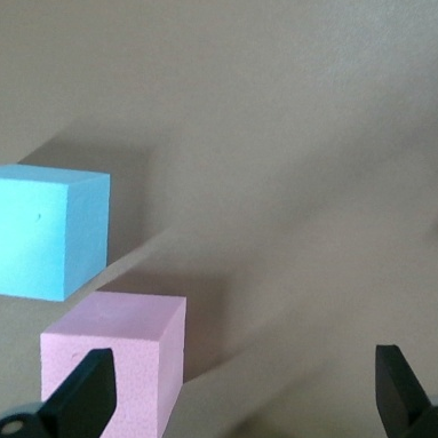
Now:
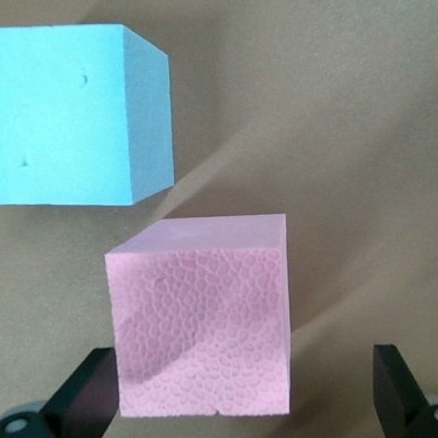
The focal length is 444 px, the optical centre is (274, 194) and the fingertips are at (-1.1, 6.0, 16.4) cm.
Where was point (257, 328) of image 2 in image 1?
[139, 392]
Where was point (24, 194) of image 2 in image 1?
out of view
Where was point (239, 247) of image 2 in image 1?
[131, 338]
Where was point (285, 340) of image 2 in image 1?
[158, 401]
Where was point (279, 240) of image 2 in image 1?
[163, 332]
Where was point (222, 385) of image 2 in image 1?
[112, 428]
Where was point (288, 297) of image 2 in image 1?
[182, 358]
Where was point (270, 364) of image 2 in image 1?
[145, 416]
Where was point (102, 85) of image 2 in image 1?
[50, 221]
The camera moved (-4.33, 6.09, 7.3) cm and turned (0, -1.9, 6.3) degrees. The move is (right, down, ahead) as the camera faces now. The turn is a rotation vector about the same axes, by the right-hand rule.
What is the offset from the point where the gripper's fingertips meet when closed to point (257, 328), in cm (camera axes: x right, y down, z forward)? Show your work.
Same point in image 1: (139, 392)
Lens distortion: small
Corrected for the turn = (139, 392) rotated by (0, 1.9, -6.3) degrees = (177, 403)
Disparity in x = 177 - 257 = -80 px
Pixels from centre = 177 - 274 = -97 px
Depth = (focal length × move right - pixels from centre × move ahead) / disparity = (444 × (-4.33) - (-97) × 7.3) / (-80) = (-1922.52 - (-708.1)) / (-80) = -1214.42 / (-80) = 15.2 cm
Right of the camera = (x - centre x) × depth / focal length = (257 - 274) × 15.2 / 444 = -0.6 cm
Down from the camera = (y - centre y) × depth / focal length = (328 - 194) × 15.2 / 444 = 4.6 cm
From the fingertips = (right, down, depth) - fingertips = (-0.6, 4.6, 15.2) - (-1.1, 6.0, 16.4) = (0.5, -1.4, -1.2) cm
Between the fingers? maybe
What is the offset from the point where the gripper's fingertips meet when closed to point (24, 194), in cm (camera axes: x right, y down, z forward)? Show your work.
Same point in image 1: out of view, so can't triangulate
Depth by eye ≈ 15.1 cm
Right of the camera = (x - centre x) × depth / focal length = (24 - 274) × 15.1 / 444 = -8.5 cm
Down from the camera = (y - centre y) × depth / focal length = (194 - 194) × 15.1 / 444 = 0.0 cm
From the fingertips = (right, down, depth) - fingertips = (-8.5, 0.0, 15.1) - (-1.1, 6.0, 16.4) = (-7.4, -6.0, -1.3) cm
Between the fingers? no
